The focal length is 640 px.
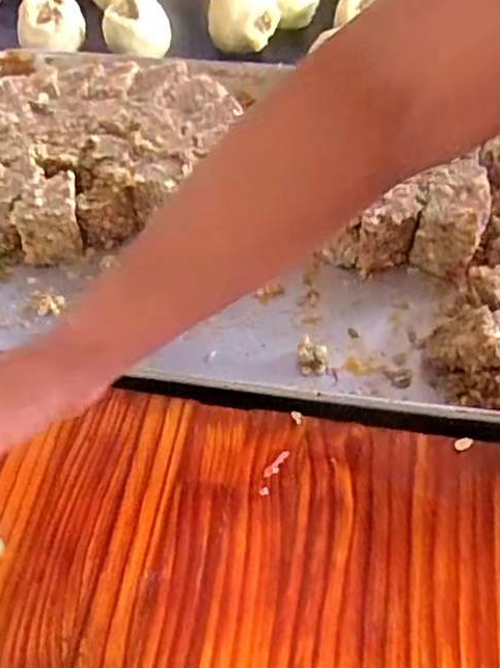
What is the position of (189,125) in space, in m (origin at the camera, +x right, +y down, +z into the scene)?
(-0.061, -0.193, 0.655)

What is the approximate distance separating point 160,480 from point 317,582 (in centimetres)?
12.8

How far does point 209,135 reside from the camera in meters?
0.636

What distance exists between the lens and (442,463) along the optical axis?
44.2cm

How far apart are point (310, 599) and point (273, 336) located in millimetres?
249

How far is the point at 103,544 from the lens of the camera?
0.402m

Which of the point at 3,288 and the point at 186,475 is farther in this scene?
the point at 3,288

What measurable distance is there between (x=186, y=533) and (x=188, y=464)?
0.053 meters

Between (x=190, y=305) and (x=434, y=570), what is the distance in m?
0.228

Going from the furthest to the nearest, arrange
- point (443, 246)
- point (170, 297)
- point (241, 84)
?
1. point (241, 84)
2. point (443, 246)
3. point (170, 297)

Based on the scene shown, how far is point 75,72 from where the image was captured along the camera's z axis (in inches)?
28.45

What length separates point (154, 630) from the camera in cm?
36.7

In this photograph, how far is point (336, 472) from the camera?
1.415 feet

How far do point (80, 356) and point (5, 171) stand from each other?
1.070 ft

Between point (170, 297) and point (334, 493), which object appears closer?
point (170, 297)

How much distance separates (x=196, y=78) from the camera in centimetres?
69.8

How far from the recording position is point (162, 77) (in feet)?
2.282

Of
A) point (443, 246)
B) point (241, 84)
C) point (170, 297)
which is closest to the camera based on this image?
point (170, 297)

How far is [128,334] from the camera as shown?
1.173 feet

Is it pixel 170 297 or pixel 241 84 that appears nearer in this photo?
pixel 170 297

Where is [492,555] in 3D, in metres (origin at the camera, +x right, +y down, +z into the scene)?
(0.155, 0.145, 0.405)

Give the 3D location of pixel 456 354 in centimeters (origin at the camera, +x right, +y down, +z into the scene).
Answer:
(16.0, 2.1, 51.5)

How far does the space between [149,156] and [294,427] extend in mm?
305
